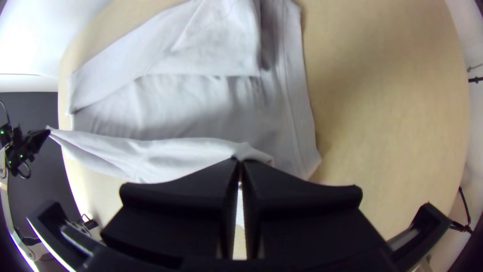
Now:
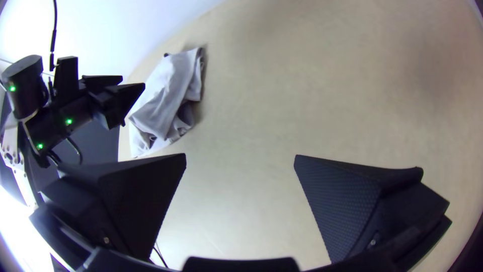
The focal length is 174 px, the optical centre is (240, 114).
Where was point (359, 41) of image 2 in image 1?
[302, 36]
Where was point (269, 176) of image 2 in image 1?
hidden
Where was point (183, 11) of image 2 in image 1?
out of view
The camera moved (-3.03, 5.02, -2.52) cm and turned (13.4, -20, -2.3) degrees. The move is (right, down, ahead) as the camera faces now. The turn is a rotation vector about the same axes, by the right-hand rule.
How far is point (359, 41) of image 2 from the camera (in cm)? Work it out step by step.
Match in image 1: (302, 36)
Lens distortion: too large to triangulate
Depth by eye ≈ 16.5 cm
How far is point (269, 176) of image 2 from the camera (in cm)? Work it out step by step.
Match in image 1: hidden, so can't triangulate
Depth by eye ≈ 21.0 cm
